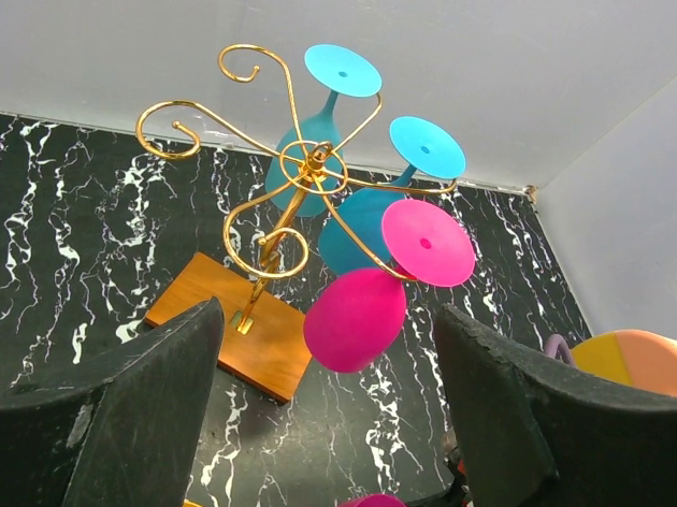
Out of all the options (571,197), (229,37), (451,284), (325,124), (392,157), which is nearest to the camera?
(451,284)

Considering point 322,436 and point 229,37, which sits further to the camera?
point 229,37

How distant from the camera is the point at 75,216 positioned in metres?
0.57

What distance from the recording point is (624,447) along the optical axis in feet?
0.17

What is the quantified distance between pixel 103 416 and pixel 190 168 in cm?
66.8

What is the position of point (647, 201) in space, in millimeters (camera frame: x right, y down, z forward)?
(596, -100, 813)

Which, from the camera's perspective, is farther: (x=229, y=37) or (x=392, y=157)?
(x=392, y=157)

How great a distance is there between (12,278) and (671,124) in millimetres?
1092

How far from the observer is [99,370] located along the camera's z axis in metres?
0.09

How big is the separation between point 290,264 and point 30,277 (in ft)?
1.12

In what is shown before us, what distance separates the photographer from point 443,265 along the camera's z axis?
0.29m

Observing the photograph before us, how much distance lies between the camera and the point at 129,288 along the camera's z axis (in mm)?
546

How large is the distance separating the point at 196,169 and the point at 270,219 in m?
0.15

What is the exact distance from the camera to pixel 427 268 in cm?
28.5

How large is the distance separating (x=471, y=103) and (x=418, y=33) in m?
0.19

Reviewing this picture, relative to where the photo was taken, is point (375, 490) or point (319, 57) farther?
point (375, 490)

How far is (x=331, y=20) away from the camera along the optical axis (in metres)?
0.62

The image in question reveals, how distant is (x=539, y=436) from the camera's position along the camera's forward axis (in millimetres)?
74

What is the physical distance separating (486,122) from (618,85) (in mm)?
249

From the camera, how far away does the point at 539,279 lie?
34.27 inches

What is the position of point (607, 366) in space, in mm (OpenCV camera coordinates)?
(377, 159, 588)

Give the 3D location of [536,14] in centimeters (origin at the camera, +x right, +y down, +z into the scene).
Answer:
(31.0, -37.4, 65.9)

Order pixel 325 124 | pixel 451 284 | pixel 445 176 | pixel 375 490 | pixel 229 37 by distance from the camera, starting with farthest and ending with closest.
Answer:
pixel 229 37, pixel 375 490, pixel 325 124, pixel 445 176, pixel 451 284
